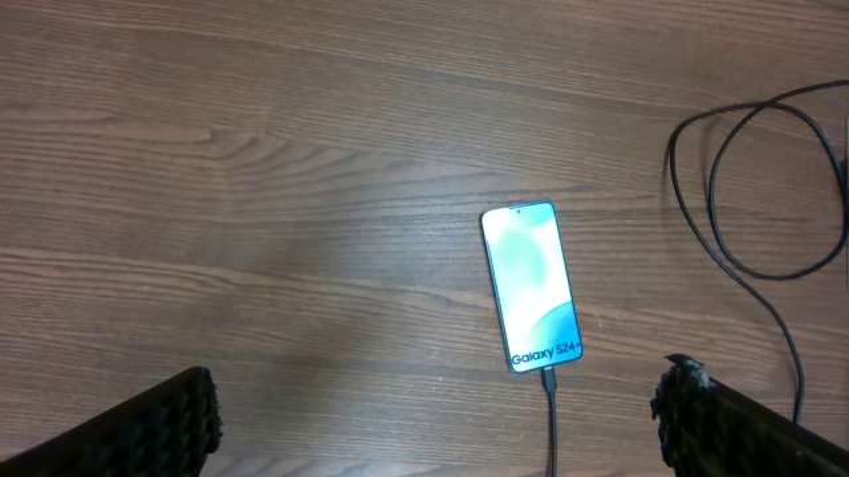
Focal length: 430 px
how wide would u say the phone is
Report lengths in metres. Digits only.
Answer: 0.074
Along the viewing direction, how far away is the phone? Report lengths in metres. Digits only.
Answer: 0.415
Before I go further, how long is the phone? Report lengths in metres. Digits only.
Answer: 0.157
